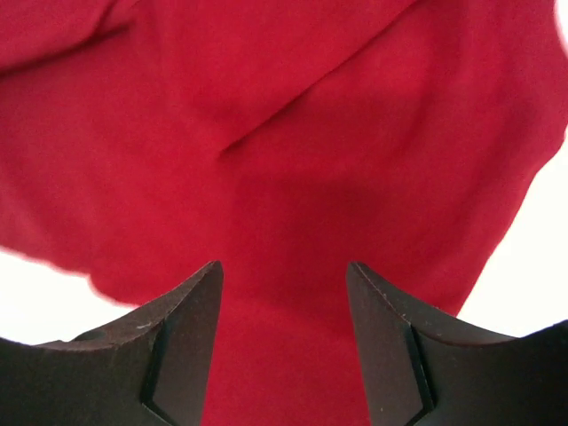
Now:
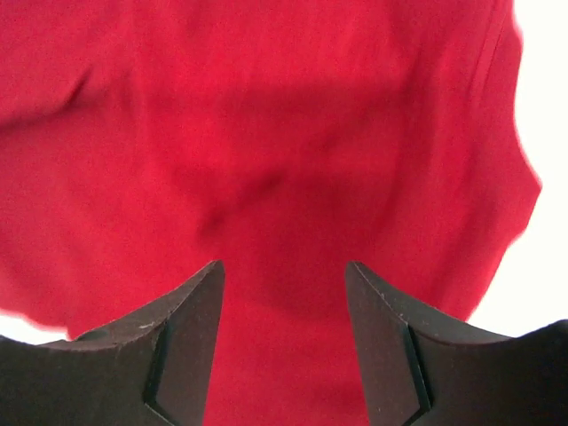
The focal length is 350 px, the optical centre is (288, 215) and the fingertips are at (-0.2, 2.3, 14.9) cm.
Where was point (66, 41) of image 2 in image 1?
out of view
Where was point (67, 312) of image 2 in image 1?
[91, 255]
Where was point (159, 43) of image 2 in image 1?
out of view
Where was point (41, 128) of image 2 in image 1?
[69, 56]
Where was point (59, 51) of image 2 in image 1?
out of view
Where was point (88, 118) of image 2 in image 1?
[115, 43]
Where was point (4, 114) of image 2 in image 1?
[35, 42]
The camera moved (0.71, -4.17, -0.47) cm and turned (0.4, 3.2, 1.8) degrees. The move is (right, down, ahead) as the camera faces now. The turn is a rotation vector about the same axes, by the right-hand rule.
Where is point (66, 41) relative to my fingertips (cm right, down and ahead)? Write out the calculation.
Match in image 1: out of view, so can't triangulate
Estimated depth ≈ 23.7 cm
Right of the camera ≈ -15.3 cm
Down from the camera ≈ -12.0 cm
Offset = (right, down, depth) - fingertips = (-15.3, -12.0, 23.7) - (-0.2, 2.3, 14.9) = (-15.1, -14.3, 8.8) cm
Between the fingers? no
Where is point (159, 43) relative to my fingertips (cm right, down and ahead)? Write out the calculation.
Match in image 1: out of view, so can't triangulate
Estimated depth ≈ 21.8 cm
Right of the camera ≈ -8.1 cm
Down from the camera ≈ -10.9 cm
Offset = (right, down, depth) - fingertips = (-8.1, -10.9, 21.8) - (-0.2, 2.3, 14.9) = (-7.9, -13.2, 6.9) cm
Between the fingers? no
